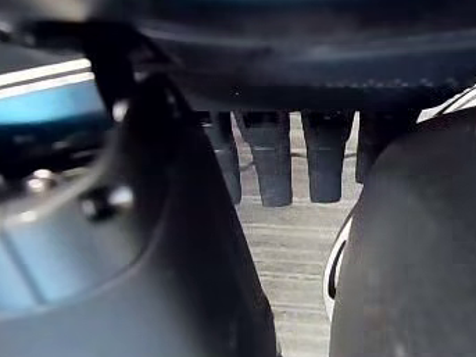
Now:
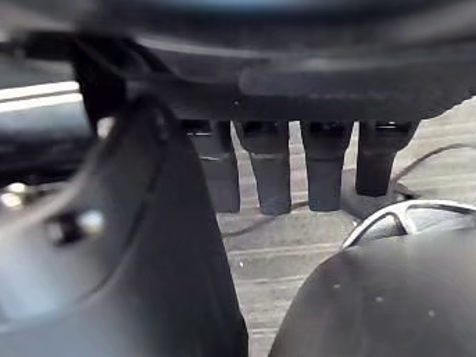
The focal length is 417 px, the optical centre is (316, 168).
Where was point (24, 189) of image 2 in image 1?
moved
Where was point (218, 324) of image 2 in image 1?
on the gripper
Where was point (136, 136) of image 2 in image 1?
on the gripper
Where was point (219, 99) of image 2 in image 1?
on the gripper
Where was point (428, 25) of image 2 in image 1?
moved
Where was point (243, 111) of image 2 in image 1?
on the gripper
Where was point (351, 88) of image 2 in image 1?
on the gripper
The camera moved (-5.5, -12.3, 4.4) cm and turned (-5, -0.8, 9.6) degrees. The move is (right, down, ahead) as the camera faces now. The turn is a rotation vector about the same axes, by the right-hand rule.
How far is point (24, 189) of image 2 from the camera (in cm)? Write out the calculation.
Same point in image 1: it moved, so can't triangulate
Estimated depth ≈ 5.2 cm
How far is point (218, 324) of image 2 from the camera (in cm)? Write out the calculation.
Same point in image 1: it moves with the camera, so can't triangulate
Estimated depth ≈ 6.6 cm
